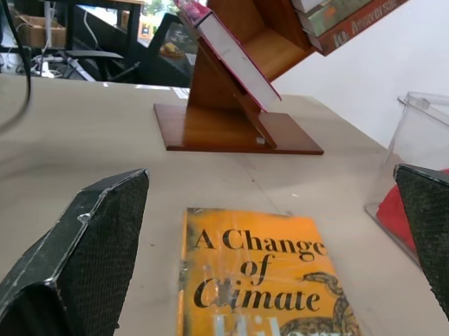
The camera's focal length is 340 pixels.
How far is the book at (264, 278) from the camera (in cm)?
32.7
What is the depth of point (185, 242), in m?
0.34
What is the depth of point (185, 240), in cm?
34.1
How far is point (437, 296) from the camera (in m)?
0.08
